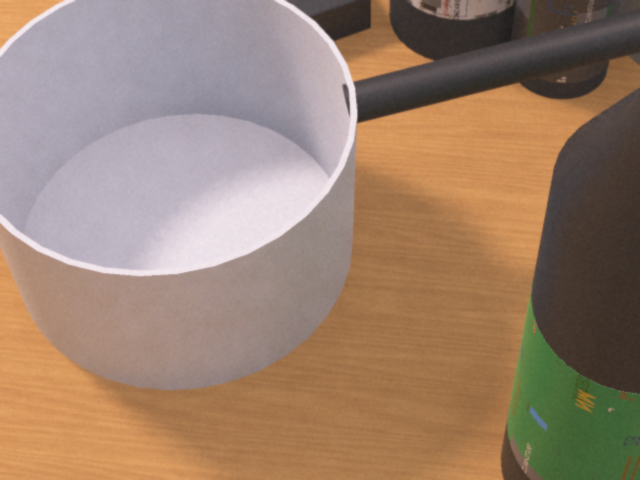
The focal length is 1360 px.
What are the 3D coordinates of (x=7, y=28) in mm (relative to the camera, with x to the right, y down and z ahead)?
(-204, -138, 891)

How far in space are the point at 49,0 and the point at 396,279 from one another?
31.7 centimetres

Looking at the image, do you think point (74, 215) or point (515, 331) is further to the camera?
point (74, 215)

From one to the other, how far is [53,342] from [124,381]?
4.7 cm

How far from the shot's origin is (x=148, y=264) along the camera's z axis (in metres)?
0.776

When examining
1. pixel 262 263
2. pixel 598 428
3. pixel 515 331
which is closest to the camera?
pixel 598 428

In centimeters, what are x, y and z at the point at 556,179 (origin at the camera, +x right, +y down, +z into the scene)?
(8.9, -2.3, 51.3)

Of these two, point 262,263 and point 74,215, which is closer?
point 262,263

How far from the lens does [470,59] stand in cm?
69.6

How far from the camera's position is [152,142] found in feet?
2.715

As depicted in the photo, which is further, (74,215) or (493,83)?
(74,215)

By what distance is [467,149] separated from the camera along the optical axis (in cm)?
82.3

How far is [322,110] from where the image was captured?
0.770 m

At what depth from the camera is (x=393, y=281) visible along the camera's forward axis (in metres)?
0.770

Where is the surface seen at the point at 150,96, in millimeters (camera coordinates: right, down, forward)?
(-102, -87, 822)

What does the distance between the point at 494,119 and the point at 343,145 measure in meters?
0.129

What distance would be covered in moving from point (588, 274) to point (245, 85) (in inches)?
13.91

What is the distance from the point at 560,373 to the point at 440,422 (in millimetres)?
160

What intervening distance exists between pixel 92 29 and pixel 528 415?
1.087 ft

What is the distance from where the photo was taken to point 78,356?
73.2cm

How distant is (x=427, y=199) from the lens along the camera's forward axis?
802mm

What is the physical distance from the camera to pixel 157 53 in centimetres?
79.6

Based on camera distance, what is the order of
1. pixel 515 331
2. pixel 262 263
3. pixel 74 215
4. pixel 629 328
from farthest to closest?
pixel 74 215 > pixel 515 331 > pixel 262 263 > pixel 629 328
